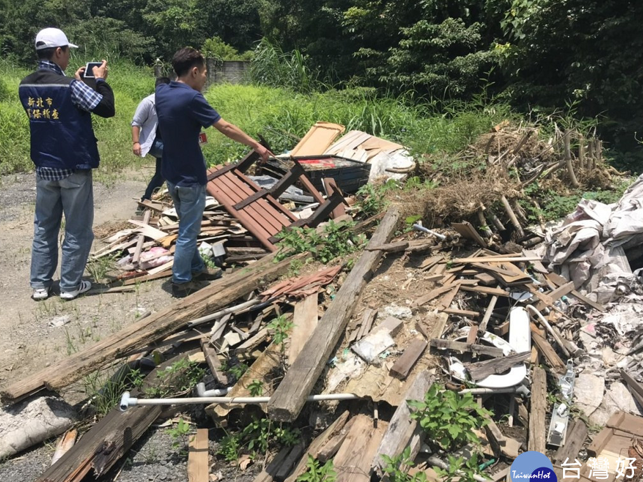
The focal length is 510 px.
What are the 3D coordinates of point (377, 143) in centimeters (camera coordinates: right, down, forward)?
(90, -157, 814)

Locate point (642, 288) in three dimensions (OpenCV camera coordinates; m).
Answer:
(2.72, 0.40, 4.31)

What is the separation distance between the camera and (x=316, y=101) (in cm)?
1172

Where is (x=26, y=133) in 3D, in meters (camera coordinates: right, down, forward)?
(-6.66, -2.44, 11.36)

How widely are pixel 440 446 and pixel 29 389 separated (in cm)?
259

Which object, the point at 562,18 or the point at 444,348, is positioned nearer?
the point at 444,348

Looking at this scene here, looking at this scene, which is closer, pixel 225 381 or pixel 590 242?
pixel 225 381

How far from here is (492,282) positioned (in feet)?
14.4

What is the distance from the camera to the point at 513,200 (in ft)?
17.5

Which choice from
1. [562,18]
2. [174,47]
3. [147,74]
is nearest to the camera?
[562,18]

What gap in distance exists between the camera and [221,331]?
4050 millimetres

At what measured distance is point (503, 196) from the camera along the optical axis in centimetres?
510

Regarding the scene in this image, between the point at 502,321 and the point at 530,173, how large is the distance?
242 centimetres

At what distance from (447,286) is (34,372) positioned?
3343mm

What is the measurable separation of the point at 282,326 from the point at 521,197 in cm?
313

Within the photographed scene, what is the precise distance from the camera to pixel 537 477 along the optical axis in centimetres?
293

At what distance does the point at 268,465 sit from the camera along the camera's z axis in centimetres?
316

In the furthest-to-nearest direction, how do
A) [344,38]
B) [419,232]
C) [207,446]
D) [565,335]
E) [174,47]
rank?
[174,47] > [344,38] > [419,232] > [565,335] > [207,446]

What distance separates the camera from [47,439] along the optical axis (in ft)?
10.9

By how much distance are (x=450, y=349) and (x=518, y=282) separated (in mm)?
1116

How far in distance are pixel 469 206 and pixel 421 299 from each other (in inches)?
50.3

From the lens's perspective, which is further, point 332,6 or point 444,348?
point 332,6

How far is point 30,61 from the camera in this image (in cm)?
2557
